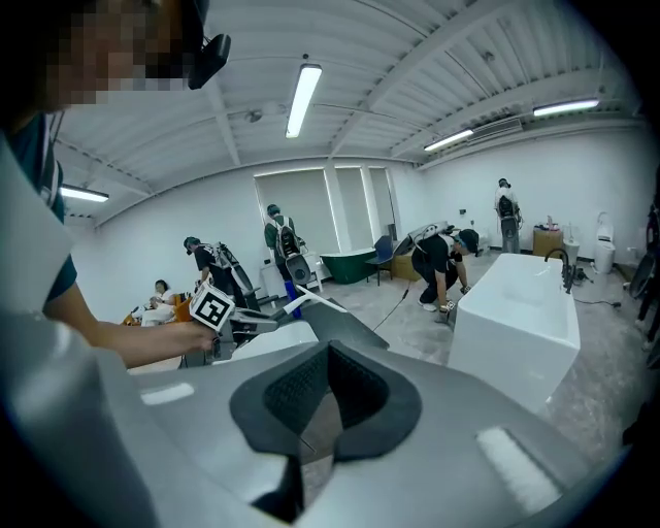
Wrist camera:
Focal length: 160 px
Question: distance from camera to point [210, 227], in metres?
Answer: About 2.622m.

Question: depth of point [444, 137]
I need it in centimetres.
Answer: About 228.5cm.

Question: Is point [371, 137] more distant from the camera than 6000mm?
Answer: No.

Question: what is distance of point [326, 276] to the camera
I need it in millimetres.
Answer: About 3494mm.

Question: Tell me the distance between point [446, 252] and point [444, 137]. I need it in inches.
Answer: About 116.8in.

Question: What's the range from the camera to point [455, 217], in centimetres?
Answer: About 374.2cm.

